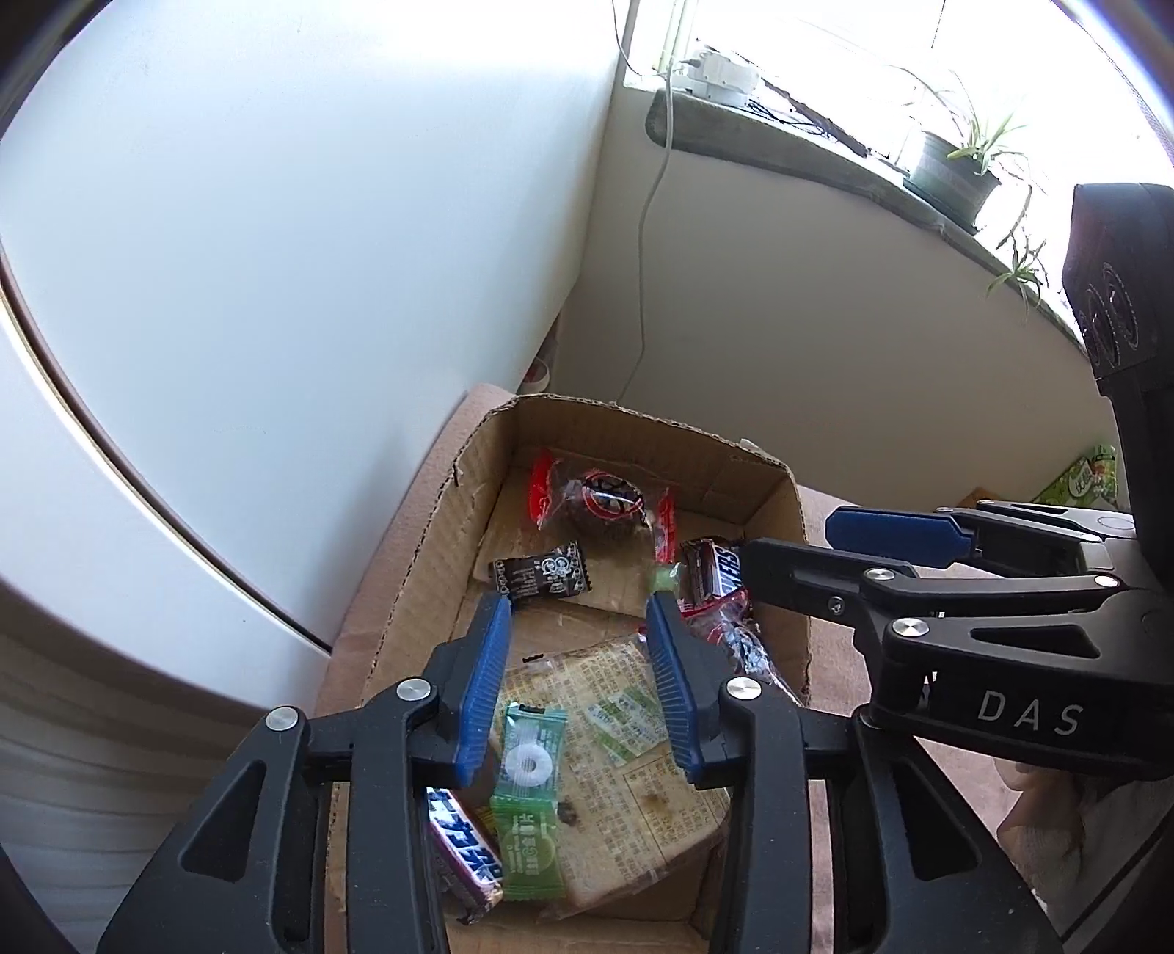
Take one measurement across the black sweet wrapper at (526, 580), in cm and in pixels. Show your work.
Physical size ≈ 4.7 cm
Endpoints: (495, 588), (584, 566)
Size in pixels = √((584 - 495)² + (588 - 566)²) = 92 px
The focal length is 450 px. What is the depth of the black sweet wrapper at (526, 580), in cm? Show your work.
Depth = focal length × physical size / size in pixels = 450 × 4.7 / 92 = 23.0 cm
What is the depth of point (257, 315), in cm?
10.3
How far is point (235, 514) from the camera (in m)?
0.12
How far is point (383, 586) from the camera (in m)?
0.23
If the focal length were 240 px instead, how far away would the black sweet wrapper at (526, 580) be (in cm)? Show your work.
Depth = focal length × physical size / size in pixels = 240 × 4.7 / 92 = 12.3 cm
